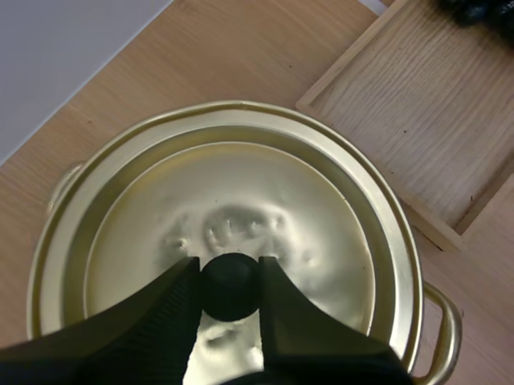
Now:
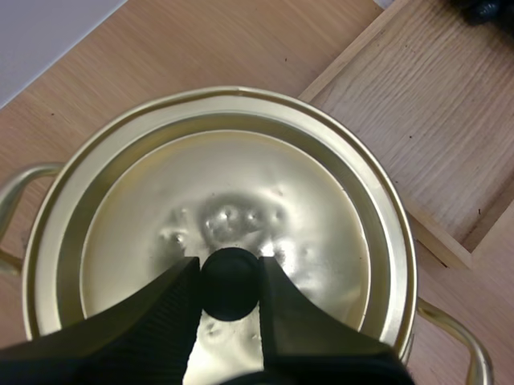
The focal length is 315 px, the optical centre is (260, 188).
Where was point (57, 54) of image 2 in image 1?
[93, 70]
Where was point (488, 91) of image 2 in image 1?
[479, 86]
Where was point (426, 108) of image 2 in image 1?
[419, 105]
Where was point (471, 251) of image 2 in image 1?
[461, 234]
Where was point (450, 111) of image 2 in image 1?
[443, 106]
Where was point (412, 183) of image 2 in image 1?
[406, 173]
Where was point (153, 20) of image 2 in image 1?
[173, 37]
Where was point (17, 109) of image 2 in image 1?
[62, 119]
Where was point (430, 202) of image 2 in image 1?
[425, 190]
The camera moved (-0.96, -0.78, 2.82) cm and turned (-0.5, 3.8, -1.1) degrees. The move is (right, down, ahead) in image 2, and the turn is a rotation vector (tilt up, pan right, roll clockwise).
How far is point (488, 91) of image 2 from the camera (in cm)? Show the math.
Match in image 1: (479, 86)
Lens distortion: small
Corrected for the turn = (479, 86) rotated by (0.5, -3.8, 1.1) degrees = (452, 91)
Disparity in x = 452 − 488 = -36 px
Pixels from centre = 452 − 260 = 192 px
Depth = (focal length × move right − pixels from centre × move ahead) ÷ disparity = (315 × (-0.96) − 192 × 2.82) ÷ (-36) = (-302.4 − 541.44) ÷ (-36) = -843.84 ÷ (-36) = 23.4 cm
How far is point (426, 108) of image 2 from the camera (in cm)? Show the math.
Match in image 1: (419, 105)
Lens distortion: small
Corrected for the turn = (419, 105) rotated by (0.5, -3.8, 1.1) degrees = (395, 107)
Disparity in x = 395 − 426 = -31 px
Pixels from centre = 395 − 260 = 135 px
Depth = (focal length × move right − pixels from centre × move ahead) ÷ disparity = (315 × (-0.96) − 135 × 2.82) ÷ (-31) = (-302.4 − 380.7) ÷ (-31) = -683.1 ÷ (-31) = 22.0 cm
